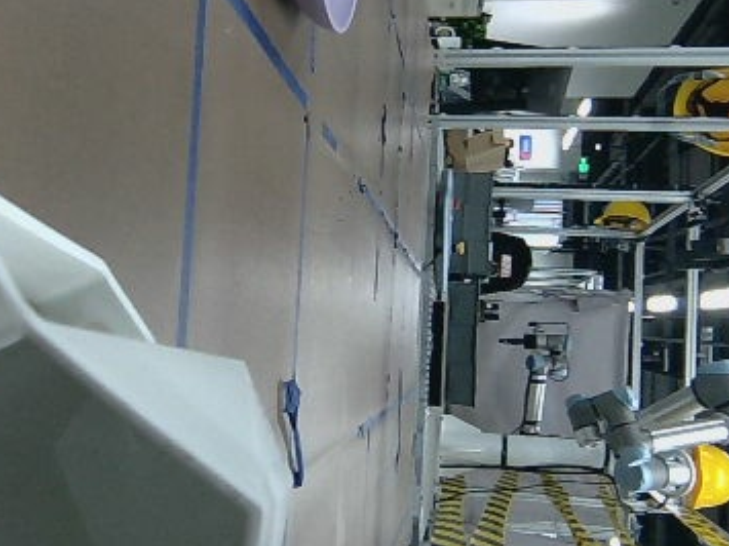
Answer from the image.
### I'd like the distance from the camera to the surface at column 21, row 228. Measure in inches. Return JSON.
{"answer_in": 7.0}

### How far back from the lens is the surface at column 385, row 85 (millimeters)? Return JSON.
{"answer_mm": 1065}

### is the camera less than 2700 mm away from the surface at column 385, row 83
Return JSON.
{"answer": true}

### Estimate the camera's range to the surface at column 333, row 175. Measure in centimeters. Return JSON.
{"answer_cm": 72.0}

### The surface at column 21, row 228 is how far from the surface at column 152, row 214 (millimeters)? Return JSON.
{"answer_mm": 136}

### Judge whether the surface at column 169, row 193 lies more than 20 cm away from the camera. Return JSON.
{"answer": true}

